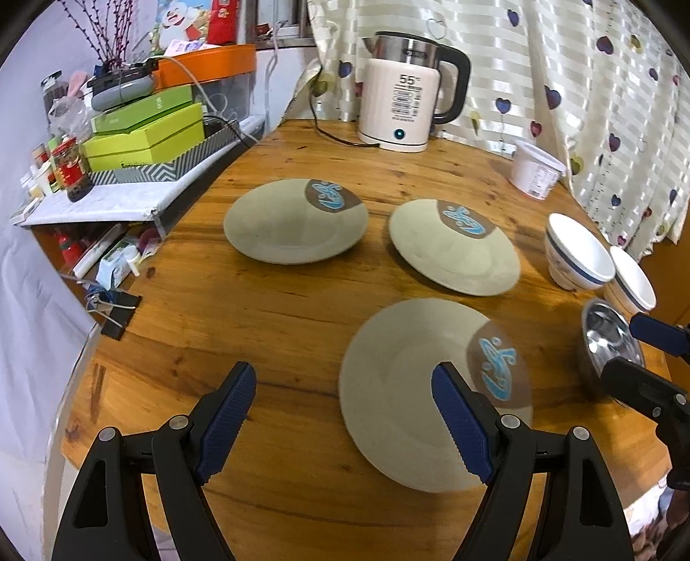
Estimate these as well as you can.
What's the distance to the surface at x=347, y=70 from the camera position? Roughly is fine.

It's 0.50 m away.

In this image, is the surface at x=527, y=180 over 1 m away from the camera?

no

Could you check if the surface at x=375, y=458 is closer to the camera than 0.06 m?

no

Roughly how far is the surface at x=388, y=436 from the surface at x=383, y=332 in the actual scene? Roughly is fine.

approx 0.08 m

How much farther into the scene does the surface at x=467, y=364 lie than the surface at x=388, y=436? Roughly is fine.

Around 0.04 m, I think.

